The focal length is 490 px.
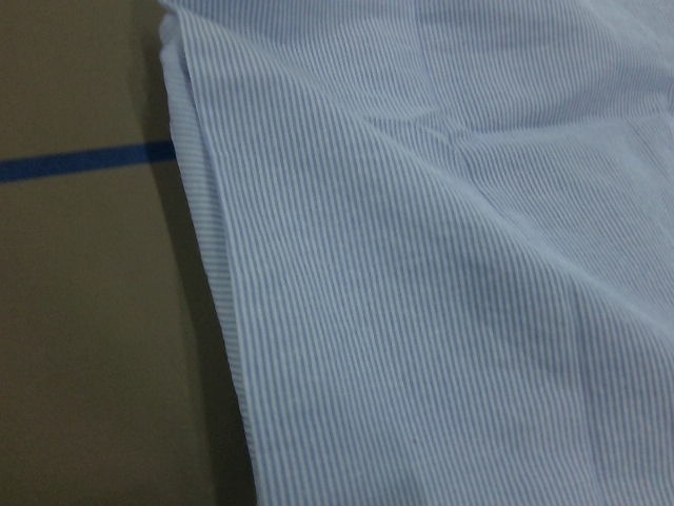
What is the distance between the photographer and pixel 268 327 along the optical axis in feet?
0.558

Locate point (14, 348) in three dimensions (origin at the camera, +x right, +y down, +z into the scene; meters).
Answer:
(-0.107, 0.030, 0.161)

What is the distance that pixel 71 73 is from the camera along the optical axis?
19.5 centimetres

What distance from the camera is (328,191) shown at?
18.6 cm

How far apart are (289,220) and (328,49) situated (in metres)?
0.088

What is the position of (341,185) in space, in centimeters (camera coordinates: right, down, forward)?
(0.2, -2.7, 18.7)

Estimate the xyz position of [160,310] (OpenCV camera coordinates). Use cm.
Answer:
(-6.3, 1.9, 17.5)

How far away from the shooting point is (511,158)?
22.8 cm

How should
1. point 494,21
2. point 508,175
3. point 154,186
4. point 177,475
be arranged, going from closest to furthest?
point 177,475
point 154,186
point 508,175
point 494,21

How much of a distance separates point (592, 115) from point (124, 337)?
0.244 m

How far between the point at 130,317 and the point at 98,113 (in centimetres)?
8.3

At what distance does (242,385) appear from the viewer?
0.546ft

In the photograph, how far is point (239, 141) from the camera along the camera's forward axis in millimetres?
189

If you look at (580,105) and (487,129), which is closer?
(487,129)

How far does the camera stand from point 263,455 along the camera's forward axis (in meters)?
0.159

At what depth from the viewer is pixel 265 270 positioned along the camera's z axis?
0.579 ft

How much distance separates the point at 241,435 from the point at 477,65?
19.7cm

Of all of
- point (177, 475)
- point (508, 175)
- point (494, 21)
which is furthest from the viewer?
point (494, 21)

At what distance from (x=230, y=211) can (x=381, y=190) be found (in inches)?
2.27

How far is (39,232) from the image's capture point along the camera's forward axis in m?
0.174

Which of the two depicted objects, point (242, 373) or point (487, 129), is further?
point (487, 129)

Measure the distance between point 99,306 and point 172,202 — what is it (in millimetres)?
45

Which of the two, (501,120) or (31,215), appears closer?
(31,215)
